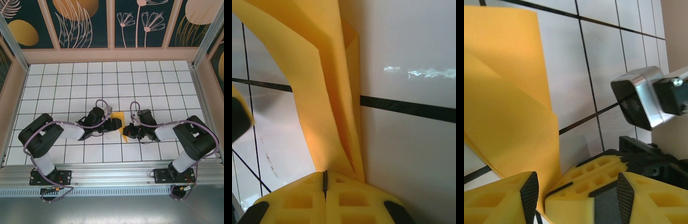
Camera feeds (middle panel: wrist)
Prompt: Work out where to send the fingers, relative to themselves, to reach the paper @ [322, 93]. Answer in cm. Use signs: + is right and down and forward.
Response: (-0.2, -4.5, +0.5)

